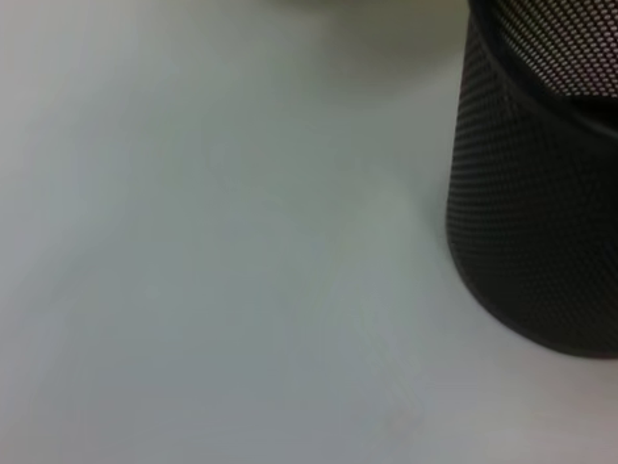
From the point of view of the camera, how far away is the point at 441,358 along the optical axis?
8.66 inches

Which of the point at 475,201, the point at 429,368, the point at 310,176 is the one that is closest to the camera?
the point at 475,201

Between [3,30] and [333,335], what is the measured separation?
0.172 m

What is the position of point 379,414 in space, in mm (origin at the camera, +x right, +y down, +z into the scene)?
(19, 49, 215)

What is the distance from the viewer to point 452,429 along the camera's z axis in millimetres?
211

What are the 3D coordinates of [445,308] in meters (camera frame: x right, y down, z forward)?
(0.038, 0.021, 0.226)

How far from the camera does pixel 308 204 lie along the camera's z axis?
245 mm

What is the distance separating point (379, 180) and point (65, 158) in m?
0.105

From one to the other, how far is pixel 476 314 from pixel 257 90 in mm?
104

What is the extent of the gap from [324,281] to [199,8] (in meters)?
0.117

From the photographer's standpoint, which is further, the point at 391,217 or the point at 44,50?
the point at 44,50

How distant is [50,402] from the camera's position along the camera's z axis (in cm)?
22.6

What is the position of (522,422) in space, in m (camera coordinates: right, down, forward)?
(0.055, 0.049, 0.210)

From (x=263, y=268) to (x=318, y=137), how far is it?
48 mm

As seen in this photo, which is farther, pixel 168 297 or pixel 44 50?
pixel 44 50

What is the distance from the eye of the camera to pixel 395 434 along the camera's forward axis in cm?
21.2

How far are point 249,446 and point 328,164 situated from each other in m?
0.089

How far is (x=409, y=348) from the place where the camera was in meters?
0.222

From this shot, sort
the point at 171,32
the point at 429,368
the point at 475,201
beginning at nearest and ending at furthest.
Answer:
the point at 475,201 < the point at 429,368 < the point at 171,32

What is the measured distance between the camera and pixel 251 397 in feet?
0.724

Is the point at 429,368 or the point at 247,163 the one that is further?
the point at 247,163

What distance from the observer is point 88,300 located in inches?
9.41

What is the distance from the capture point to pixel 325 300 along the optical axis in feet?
0.758
